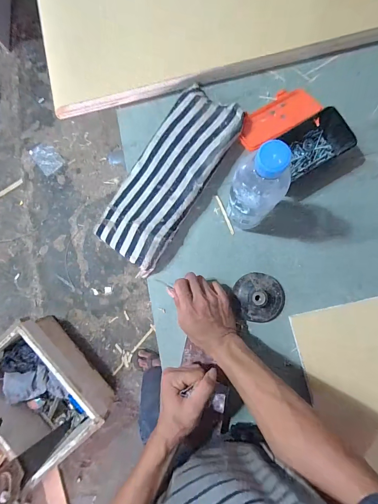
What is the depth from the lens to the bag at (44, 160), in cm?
141.4
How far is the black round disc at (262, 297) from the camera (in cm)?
47.2
